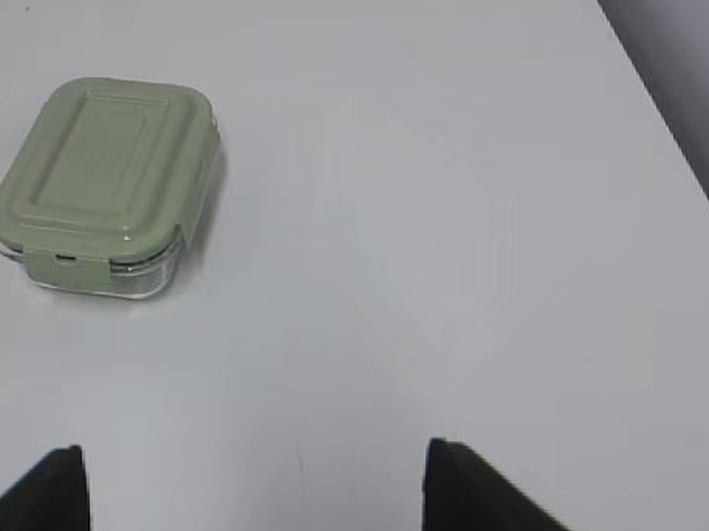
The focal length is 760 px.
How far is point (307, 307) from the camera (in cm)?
43.4
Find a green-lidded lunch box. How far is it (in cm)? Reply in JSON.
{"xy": [101, 194], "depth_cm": 40.5}
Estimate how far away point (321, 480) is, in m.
0.372
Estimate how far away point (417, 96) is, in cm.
54.0
